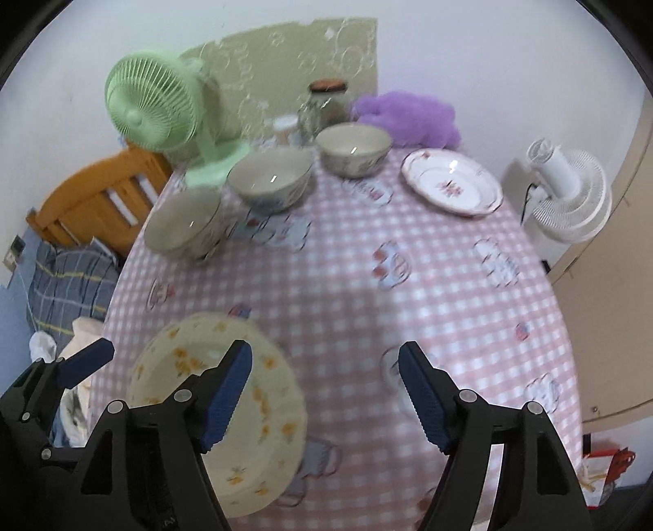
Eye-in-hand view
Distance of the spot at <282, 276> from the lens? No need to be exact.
313 mm
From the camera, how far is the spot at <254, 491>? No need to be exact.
149 mm
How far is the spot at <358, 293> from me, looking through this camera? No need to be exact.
291 mm
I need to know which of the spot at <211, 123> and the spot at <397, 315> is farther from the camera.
the spot at <211, 123>
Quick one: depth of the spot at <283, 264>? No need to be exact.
323 mm
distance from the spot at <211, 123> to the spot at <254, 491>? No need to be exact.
677 mm
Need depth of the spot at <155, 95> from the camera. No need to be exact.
225 mm
